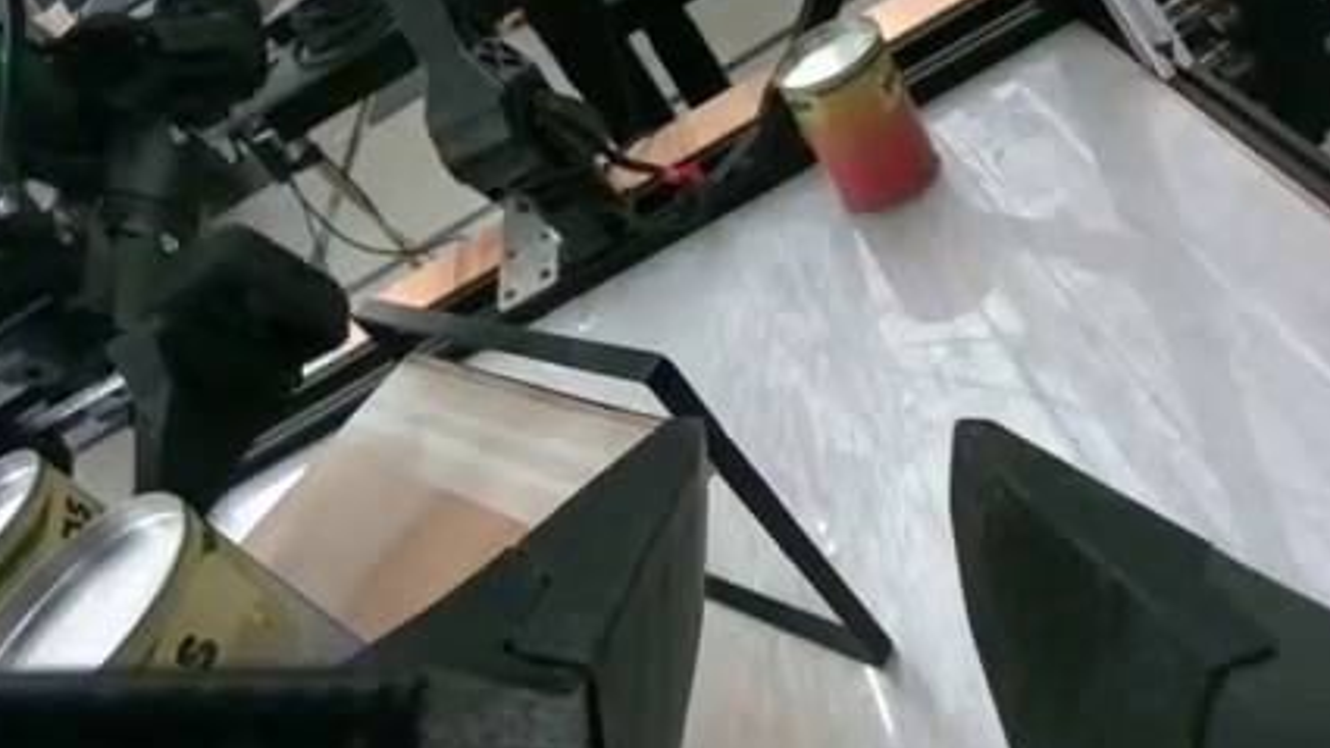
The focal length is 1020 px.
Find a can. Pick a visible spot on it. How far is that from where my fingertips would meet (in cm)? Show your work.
Where the fingertips would meet: at (832, 462), depth ≈ 11.0 cm
Can: at (837, 76), depth ≈ 56.5 cm
Ahead = object depth - fingertip depth = 56.5 - 11.0 = 45.5 cm
Right of the fingertips ≈ 4.5 cm
Down from the fingertips ≈ -13.5 cm
Total distance = sqrt(ahead^2 + right^2 + down^2) = sqrt(45.5^2 + 4.5^2 + (-13.5)^2) = 47.7 cm
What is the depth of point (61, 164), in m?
0.384
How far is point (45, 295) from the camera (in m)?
0.350
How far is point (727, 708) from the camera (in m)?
0.420
